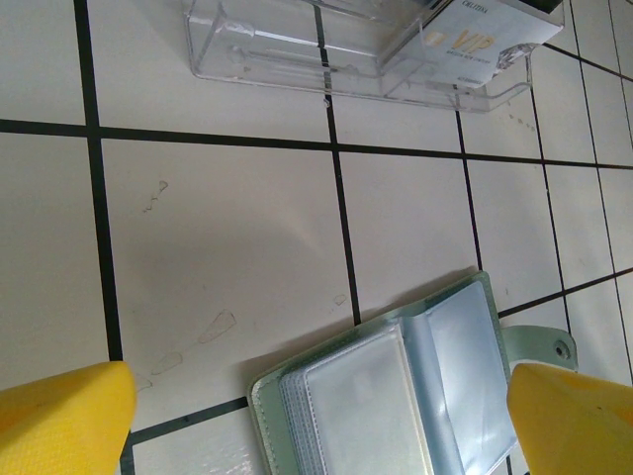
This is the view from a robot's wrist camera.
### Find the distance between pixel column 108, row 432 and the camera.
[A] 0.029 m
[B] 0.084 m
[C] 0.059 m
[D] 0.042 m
[B]

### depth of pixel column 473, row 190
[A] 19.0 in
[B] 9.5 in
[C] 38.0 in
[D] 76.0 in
[B]

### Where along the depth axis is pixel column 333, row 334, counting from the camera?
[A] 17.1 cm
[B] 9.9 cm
[A]

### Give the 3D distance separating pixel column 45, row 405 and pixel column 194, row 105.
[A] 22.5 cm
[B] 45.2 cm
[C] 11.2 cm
[C]

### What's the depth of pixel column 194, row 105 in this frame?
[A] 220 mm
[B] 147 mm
[B]

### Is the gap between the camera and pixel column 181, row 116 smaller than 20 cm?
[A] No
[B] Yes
[B]

